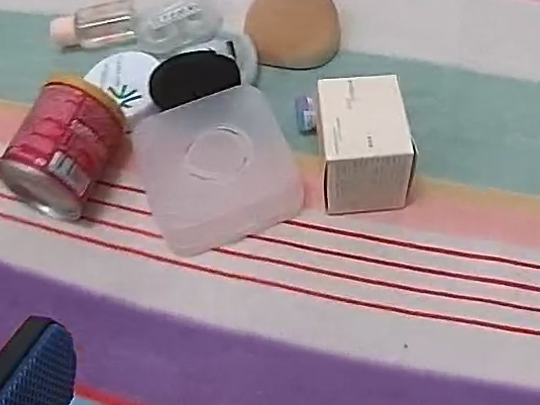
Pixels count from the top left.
For a two-finger grasp, how wide is the small beige carton at (368, 152) (centimeters)? Digits only.
Answer: 4.3
The small beige carton at (368, 152) — how long is it (centimeters)? Digits only.
Answer: 7.0
Compare the brown sponge at (290, 28) with the small beige carton at (368, 152): which one is closer to the camera?
Answer: small beige carton
Give an estimate of the distance between the red can at (72, 133) and the small beige carton at (368, 152). I need it in centimeters. Digits only.
Answer: 15.6
